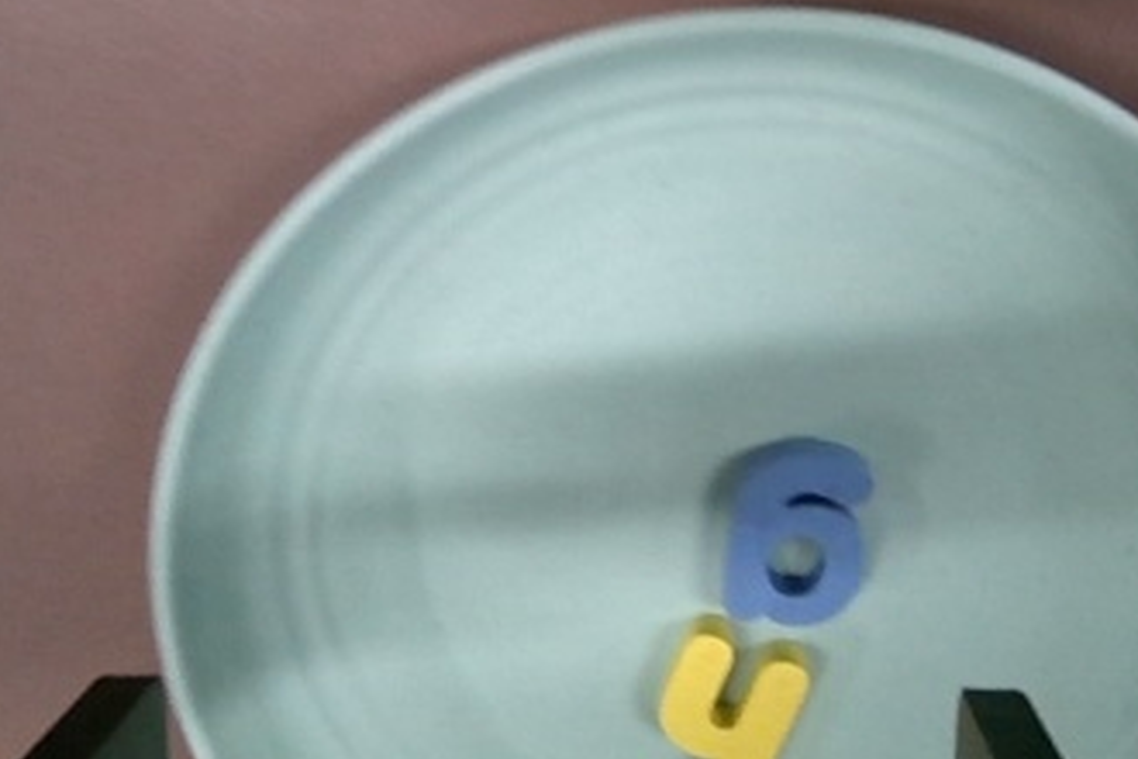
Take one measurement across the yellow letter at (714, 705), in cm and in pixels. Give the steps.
Physical span ≈ 2.4 cm
Opposite edges: (668, 682), (785, 741)
Apparent span = √((785 − 668)² + (741 − 682)²) = 131 px
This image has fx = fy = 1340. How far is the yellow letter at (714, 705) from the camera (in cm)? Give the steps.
Distance from the camera = focal length × physical span ÷ apparent span = 1340 × 2.4 ÷ 131 = 24.5 cm
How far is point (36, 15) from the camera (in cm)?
22.4
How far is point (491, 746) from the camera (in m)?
0.253
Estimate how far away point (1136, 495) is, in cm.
23.3
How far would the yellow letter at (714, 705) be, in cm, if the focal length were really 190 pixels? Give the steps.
Distance from the camera = focal length × physical span ÷ apparent span = 190 × 2.4 ÷ 131 = 3.5 cm
